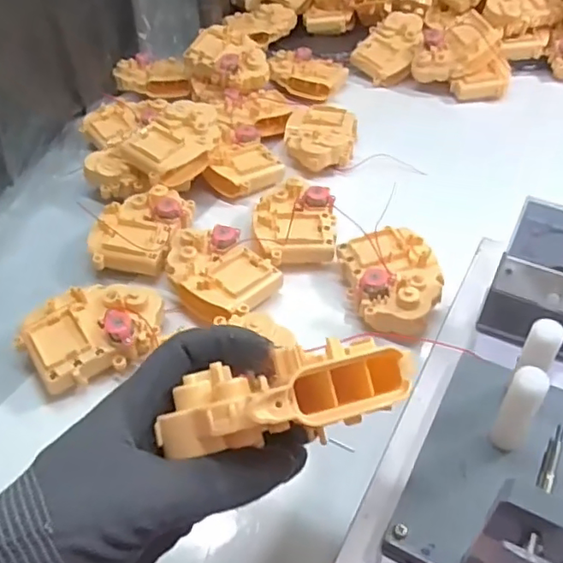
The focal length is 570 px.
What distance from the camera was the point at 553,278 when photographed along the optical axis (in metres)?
0.32

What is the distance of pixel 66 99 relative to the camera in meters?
0.61

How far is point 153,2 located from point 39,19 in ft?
0.77

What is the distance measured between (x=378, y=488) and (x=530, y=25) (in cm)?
63.7

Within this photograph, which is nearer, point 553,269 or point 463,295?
point 553,269

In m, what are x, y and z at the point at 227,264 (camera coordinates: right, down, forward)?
(-0.043, -0.013, 0.449)

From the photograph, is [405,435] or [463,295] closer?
[405,435]

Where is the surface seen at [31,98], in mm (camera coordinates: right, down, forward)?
(-246, -180, 563)

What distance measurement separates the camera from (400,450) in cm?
29.3

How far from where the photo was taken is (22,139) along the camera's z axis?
0.56m

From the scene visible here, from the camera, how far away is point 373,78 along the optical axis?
71.1cm

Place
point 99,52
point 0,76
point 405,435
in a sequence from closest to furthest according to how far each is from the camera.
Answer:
point 405,435 < point 0,76 < point 99,52

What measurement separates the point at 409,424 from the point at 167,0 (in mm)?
699

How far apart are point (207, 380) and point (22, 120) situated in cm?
42.2

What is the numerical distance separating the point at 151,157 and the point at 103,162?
0.178 feet

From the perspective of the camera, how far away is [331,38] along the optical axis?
2.545ft

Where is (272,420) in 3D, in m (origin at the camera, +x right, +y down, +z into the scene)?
(-0.003, 0.050, 0.207)

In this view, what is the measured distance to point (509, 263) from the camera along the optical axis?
0.32m

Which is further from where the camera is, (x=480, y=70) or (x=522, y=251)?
(x=480, y=70)

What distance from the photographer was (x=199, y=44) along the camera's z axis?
2.149 ft

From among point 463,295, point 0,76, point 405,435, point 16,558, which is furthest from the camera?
point 0,76

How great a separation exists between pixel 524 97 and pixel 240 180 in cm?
38.4

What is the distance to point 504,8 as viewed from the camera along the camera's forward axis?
2.275 ft
